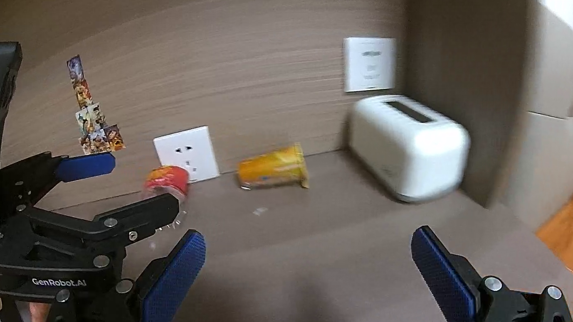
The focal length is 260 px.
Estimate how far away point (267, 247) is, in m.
0.262
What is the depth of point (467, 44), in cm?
24.9
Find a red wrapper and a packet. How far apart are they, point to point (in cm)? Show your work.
Red wrapper: pixel (167, 180), depth ≈ 30.5 cm
Packet: pixel (273, 167), depth ≈ 33.1 cm
Gap in the image plane ≈ 14.4 cm
Depth gap = 33.1 - 30.5 = 2.6 cm
Total distance = √(gap in the image plane² + depth gap²) = √(14.4² + 2.6²) = 14.6 cm
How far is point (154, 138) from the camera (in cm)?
32.0
